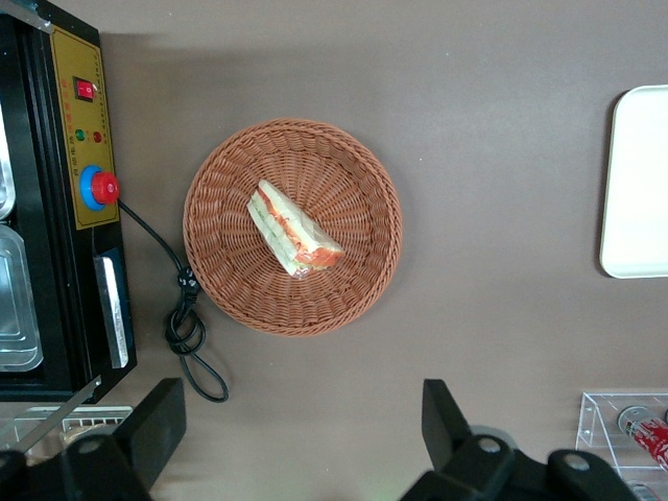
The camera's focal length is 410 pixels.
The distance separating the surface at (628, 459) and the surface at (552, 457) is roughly 75.8 cm.
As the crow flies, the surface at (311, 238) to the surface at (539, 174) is 34.2 cm.
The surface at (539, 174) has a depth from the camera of 56.9 cm.
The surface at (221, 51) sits 54.4 cm from the camera.
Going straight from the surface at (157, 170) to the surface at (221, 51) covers 18.8 cm.
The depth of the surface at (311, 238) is 47.6 cm.
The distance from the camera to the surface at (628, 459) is 65.9 cm.
